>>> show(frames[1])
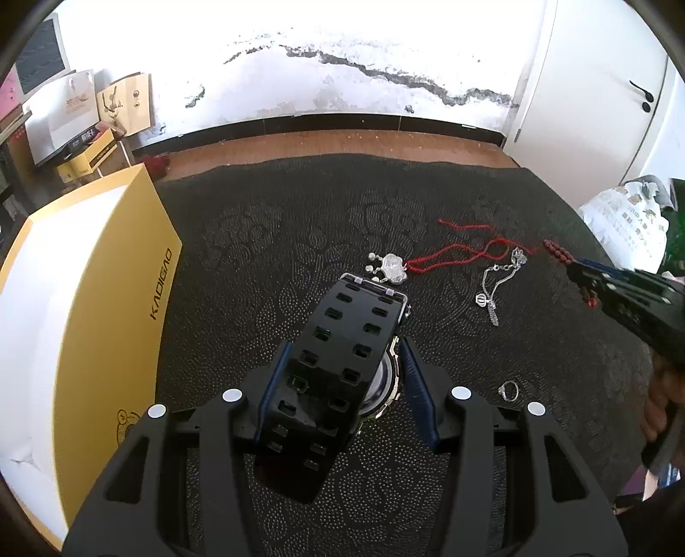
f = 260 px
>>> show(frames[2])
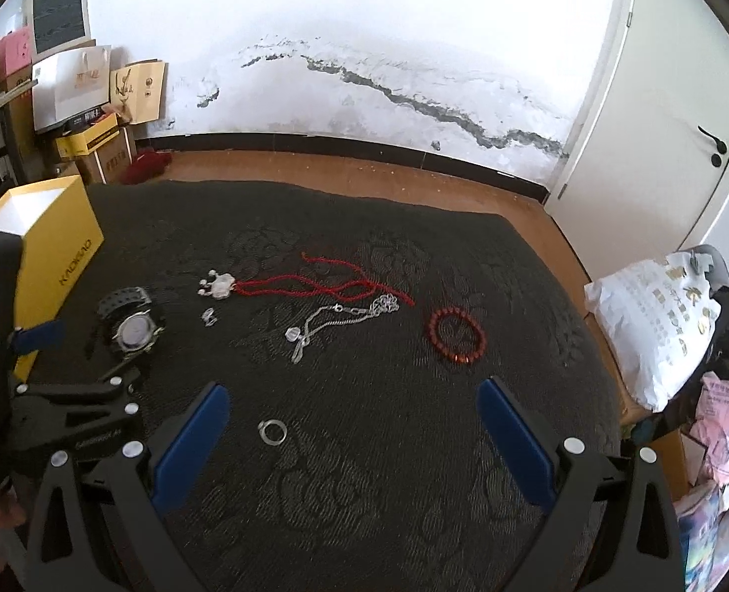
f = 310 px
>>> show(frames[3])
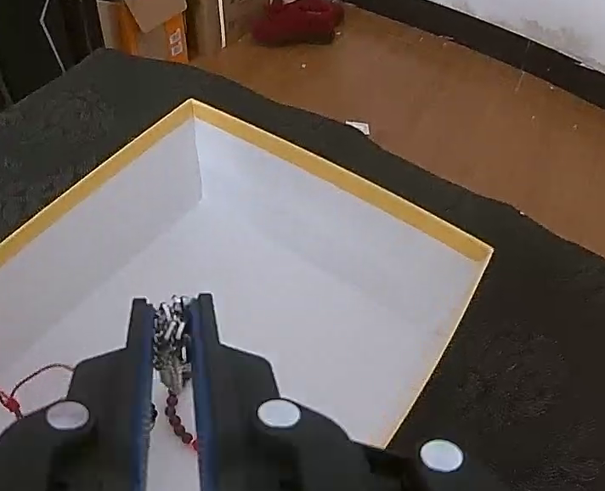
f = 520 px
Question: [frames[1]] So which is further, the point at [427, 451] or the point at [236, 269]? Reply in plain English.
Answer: My answer is the point at [236, 269].

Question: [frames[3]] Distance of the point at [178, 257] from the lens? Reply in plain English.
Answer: Around 16.2 inches.

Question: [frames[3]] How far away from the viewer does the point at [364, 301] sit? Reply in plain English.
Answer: Maybe 15.6 inches.

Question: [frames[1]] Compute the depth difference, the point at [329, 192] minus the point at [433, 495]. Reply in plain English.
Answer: The point at [329, 192] is farther by 7.0 inches.

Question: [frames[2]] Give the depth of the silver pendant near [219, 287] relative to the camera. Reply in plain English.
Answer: Maybe 11.2 inches.

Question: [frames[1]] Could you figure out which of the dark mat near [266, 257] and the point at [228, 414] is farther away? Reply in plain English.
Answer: The dark mat near [266, 257], it's more distant.

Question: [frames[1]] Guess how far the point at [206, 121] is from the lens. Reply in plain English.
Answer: 45.2 inches.

